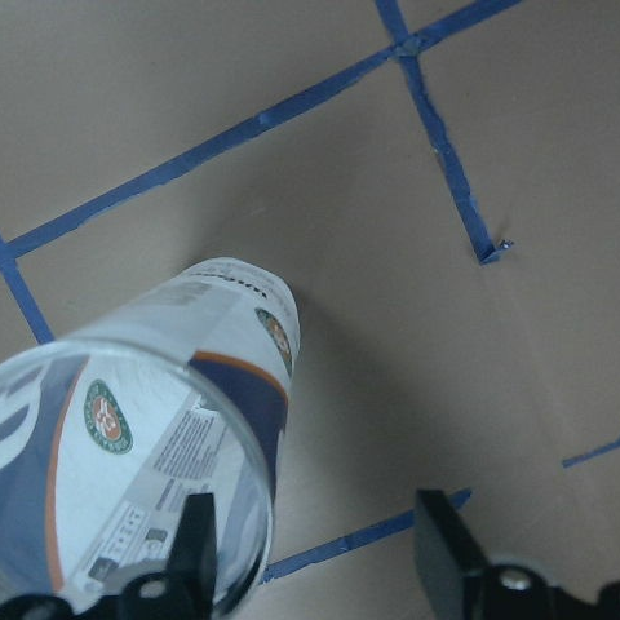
1. How should I move — left/right, up/down — so the gripper aims at the bucket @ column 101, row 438? Roughly is fine.
left 73 mm / up 5 mm
2. How far forward is the bucket, measured from the fingertips along where the gripper points? Roughly is fine.
59 mm
